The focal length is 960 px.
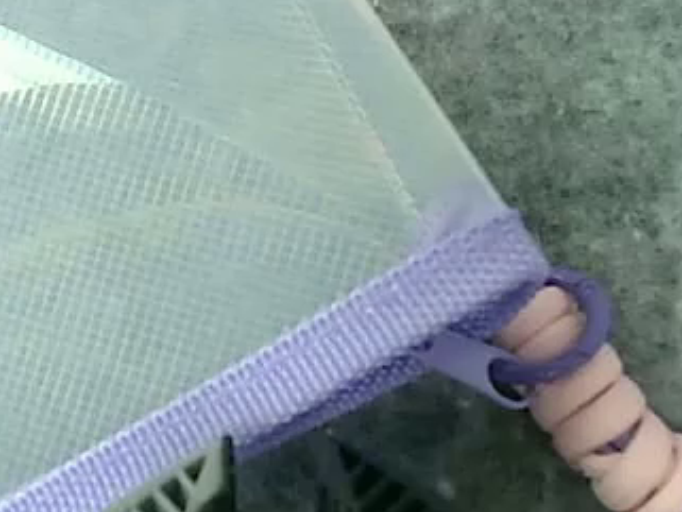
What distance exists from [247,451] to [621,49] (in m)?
0.101

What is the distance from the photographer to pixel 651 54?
0.179 meters

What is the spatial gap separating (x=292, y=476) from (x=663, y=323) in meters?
0.067

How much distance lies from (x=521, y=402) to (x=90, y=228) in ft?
0.258

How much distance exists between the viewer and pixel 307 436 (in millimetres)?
154

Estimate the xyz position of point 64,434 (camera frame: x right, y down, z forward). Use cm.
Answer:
(-4.4, 2.9, 15.2)

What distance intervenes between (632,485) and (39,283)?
0.101 m

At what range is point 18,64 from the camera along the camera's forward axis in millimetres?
177

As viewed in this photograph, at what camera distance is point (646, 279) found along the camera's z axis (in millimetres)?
164

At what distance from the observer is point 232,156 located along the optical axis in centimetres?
17.1

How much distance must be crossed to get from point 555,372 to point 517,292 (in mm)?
13

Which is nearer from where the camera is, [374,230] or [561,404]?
[561,404]

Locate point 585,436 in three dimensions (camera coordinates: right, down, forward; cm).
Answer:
(3.6, 2.7, 14.3)

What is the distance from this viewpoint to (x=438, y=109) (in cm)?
17.4

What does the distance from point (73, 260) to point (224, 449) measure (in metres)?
0.056

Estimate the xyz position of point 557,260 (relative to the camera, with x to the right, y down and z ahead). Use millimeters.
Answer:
(37, 1, 166)

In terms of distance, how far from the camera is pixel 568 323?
0.149m

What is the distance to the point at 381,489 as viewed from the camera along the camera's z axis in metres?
0.121

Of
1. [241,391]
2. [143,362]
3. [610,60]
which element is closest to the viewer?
[241,391]

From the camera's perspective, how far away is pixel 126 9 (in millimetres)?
181

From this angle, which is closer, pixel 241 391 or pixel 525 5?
pixel 241 391

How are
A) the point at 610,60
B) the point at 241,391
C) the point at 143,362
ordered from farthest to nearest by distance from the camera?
the point at 610,60
the point at 143,362
the point at 241,391
